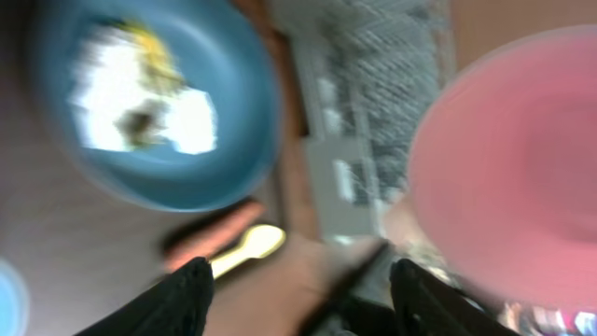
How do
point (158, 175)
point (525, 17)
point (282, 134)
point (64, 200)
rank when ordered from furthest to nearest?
point (525, 17), point (282, 134), point (158, 175), point (64, 200)

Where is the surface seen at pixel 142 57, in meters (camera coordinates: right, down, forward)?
(-0.124, -0.087, 0.235)

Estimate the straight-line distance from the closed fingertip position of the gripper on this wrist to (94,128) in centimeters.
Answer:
21.0

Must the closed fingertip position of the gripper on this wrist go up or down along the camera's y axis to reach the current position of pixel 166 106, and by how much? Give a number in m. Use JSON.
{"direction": "up", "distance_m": 0.082}

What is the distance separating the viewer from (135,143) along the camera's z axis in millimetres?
242

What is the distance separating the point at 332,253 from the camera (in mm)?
498

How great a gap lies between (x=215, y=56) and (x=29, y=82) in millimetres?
158

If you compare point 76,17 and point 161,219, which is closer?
point 76,17

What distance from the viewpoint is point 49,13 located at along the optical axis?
222 millimetres

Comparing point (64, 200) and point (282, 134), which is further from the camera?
point (282, 134)

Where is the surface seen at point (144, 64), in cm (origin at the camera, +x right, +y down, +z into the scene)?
(-12.3, -8.1, 23.5)

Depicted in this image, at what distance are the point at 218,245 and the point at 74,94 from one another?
178mm

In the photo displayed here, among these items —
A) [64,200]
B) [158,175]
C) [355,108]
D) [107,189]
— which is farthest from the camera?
[355,108]

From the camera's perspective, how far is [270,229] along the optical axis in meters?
0.37

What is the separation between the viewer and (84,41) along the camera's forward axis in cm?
21.7

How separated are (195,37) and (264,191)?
18.8 cm

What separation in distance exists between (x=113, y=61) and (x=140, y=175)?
0.299 ft

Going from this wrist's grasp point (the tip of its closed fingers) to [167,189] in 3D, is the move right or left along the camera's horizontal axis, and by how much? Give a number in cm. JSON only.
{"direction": "left", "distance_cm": 11.7}

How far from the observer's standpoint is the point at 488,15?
0.70 m

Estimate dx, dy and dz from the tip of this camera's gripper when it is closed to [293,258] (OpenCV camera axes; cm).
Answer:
(-0.9, 9.2, 33.0)

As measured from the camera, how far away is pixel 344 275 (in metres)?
0.52

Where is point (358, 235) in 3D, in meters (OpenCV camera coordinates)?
(0.082, 0.096, 0.432)

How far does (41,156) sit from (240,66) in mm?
193

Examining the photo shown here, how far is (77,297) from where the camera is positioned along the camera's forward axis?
0.23 metres

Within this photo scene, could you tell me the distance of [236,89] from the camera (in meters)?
0.33

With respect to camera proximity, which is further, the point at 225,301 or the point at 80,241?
the point at 225,301

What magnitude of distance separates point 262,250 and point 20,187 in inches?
9.13
